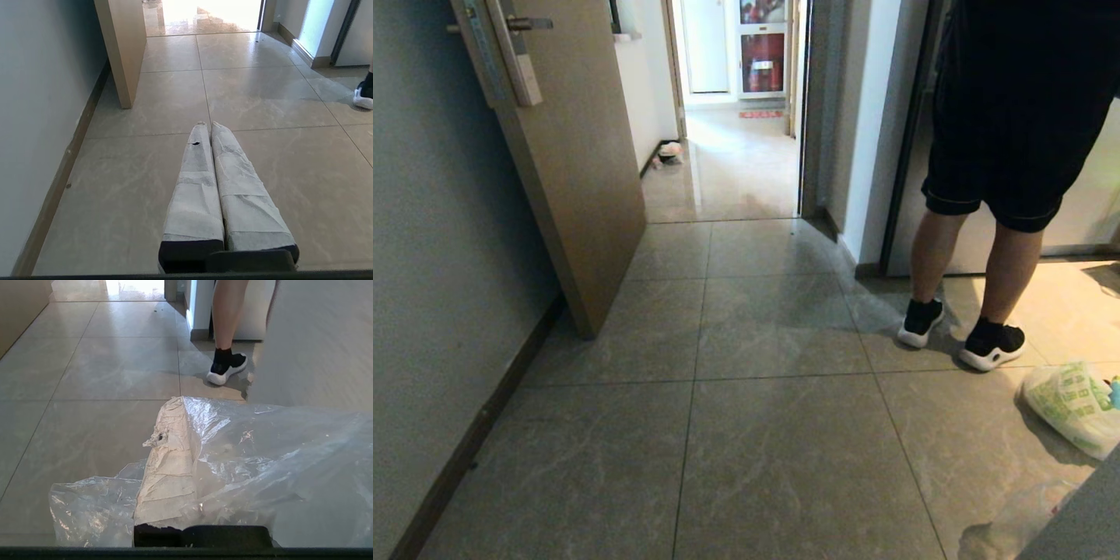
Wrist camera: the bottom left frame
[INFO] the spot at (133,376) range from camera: 51.9 inches
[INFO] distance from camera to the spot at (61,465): 35.4 inches
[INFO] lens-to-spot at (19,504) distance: 30.7 inches
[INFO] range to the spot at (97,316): 72.4 inches
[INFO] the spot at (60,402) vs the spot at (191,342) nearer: the spot at (60,402)
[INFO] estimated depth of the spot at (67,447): 37.7 inches
